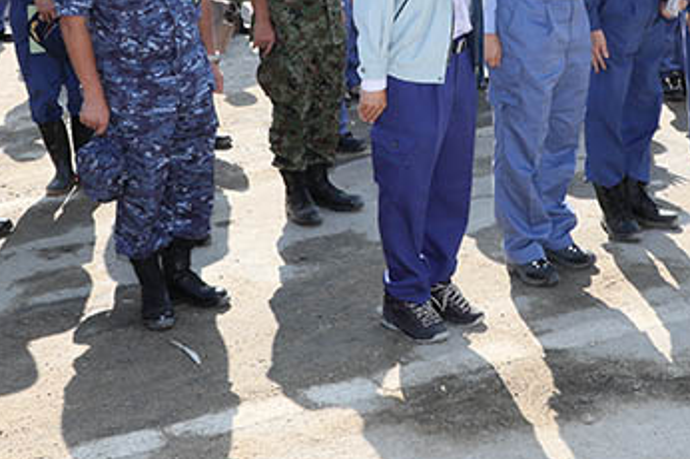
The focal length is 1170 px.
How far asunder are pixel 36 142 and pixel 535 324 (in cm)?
397

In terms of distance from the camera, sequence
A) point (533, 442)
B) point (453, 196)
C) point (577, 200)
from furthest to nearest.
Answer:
1. point (577, 200)
2. point (453, 196)
3. point (533, 442)

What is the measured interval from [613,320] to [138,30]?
2064 millimetres

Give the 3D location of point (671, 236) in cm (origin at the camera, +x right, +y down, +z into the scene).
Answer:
(149, 4, 528)

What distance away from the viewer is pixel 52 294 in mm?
5018

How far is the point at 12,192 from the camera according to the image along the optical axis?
6410 millimetres

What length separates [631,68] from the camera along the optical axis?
5.06 m

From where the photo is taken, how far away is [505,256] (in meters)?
5.08

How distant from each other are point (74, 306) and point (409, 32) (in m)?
1.84

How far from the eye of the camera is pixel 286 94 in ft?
18.4

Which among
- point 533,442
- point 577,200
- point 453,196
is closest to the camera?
point 533,442

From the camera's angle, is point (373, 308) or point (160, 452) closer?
point (160, 452)

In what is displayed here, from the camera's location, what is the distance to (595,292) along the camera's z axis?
4.73 metres

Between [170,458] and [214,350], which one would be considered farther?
[214,350]

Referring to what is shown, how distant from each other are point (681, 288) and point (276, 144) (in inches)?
81.7

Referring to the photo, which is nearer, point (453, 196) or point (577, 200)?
point (453, 196)

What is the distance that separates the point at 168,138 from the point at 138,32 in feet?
1.34

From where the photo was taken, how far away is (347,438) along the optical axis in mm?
3713

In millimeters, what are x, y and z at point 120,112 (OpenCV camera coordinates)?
(-806, -425, 4299)

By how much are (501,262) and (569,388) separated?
122cm

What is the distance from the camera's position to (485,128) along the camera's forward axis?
718 centimetres

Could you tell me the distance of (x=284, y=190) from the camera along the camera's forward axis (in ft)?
20.2

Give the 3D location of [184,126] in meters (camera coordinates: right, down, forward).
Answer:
(-0.59, -0.38, 4.41)
